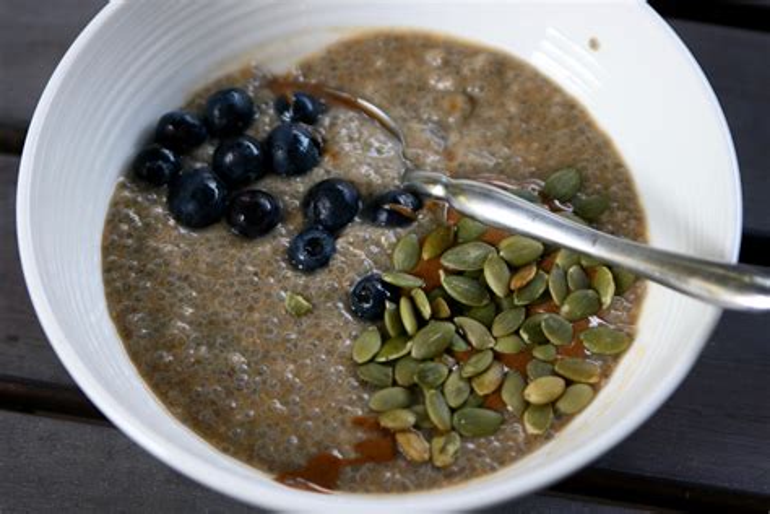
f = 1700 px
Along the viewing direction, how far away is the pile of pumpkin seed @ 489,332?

415 mm

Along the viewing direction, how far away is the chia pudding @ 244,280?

423 mm

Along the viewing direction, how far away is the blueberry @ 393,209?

431 mm

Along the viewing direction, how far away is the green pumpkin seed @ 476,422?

401 mm

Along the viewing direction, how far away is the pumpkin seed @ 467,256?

423 mm

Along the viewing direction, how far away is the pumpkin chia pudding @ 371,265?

426 mm

